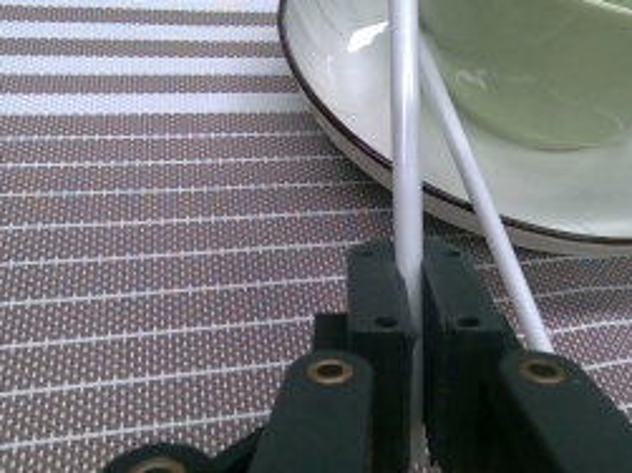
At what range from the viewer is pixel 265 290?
158 mm

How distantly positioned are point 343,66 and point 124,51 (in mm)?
86

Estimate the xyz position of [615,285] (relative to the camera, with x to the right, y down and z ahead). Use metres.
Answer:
(0.098, 0.016, 0.172)

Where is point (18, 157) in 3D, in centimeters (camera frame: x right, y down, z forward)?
(-9.4, -2.5, 18.0)

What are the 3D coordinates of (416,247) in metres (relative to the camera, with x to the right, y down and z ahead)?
(0.018, 0.002, 0.098)

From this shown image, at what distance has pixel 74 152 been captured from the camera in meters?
0.184

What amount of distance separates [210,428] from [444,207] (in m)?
0.081

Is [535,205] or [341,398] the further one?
[535,205]

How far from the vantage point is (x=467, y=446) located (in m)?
0.078

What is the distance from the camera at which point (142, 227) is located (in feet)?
0.550

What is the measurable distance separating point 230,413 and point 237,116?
4.36 inches

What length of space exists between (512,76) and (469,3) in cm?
2.6

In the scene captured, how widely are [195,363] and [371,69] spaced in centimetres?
13.5

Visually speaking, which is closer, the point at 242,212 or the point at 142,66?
the point at 242,212

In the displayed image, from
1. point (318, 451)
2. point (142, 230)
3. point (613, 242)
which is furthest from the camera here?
point (142, 230)

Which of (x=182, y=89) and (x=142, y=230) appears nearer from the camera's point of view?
(x=142, y=230)

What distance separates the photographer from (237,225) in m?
0.172

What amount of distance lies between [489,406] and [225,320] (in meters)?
0.091

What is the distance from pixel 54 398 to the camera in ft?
0.439

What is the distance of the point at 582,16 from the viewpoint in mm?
134

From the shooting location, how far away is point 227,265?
163 millimetres

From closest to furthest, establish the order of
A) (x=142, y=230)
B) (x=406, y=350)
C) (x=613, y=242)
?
(x=406, y=350) < (x=613, y=242) < (x=142, y=230)

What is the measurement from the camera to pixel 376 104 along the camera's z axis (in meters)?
0.205
